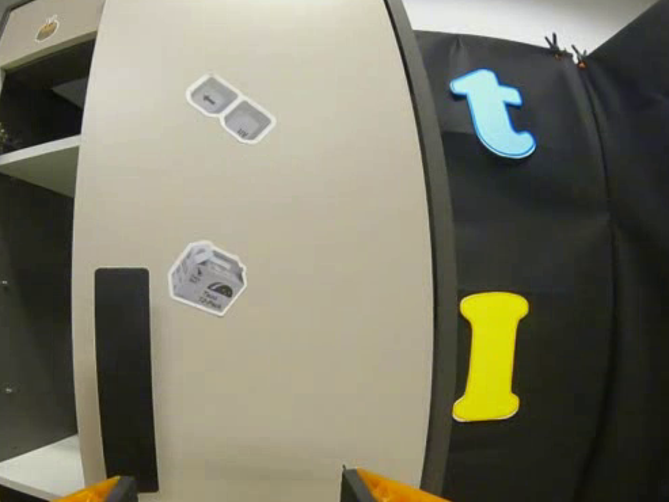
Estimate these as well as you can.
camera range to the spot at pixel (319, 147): 330 mm
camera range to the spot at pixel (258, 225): 309 mm
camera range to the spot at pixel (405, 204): 337 mm
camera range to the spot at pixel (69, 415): 511 mm
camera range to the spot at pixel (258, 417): 287 mm
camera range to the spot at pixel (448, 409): 317 mm
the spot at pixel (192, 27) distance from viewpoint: 325 mm
